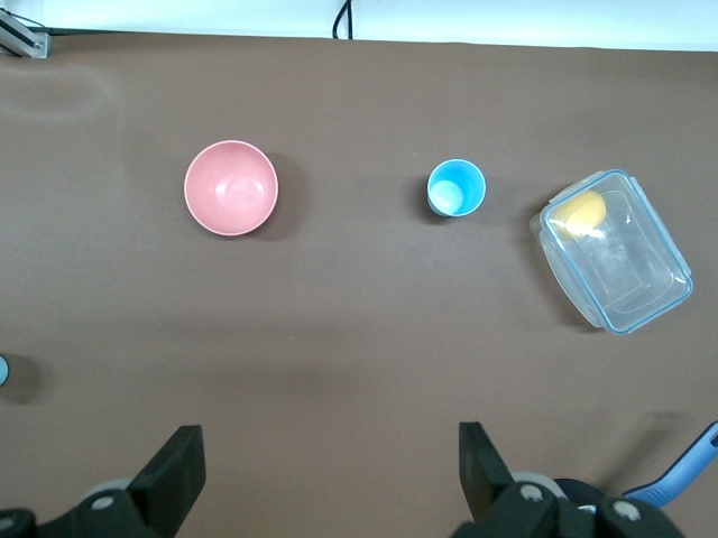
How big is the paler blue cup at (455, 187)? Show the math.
Actual span ≈ 8.6 cm
Endpoints: (427, 187), (485, 187)
Span in the image = 485 - 427 = 58 px
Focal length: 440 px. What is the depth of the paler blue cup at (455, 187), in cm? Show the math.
Distance from the camera = focal length * actual span / span in the image = 440 * 8.6 / 58 = 65.2 cm
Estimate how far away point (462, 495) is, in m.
0.652
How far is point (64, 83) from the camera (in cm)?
66.6
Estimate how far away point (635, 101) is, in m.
0.643
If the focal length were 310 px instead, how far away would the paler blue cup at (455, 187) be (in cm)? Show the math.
Distance from the camera = focal length * actual span / span in the image = 310 * 8.6 / 58 = 46.0 cm
